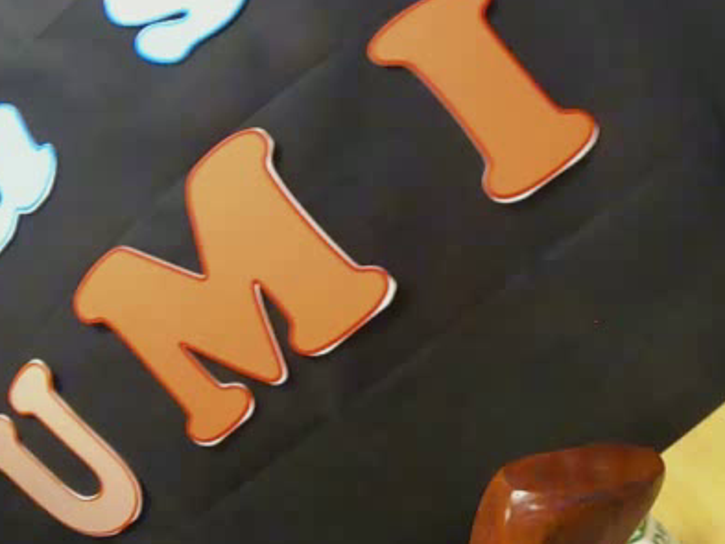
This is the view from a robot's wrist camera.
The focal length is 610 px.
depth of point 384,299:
70.5 cm
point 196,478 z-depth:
77.7 cm
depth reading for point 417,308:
70.4 cm
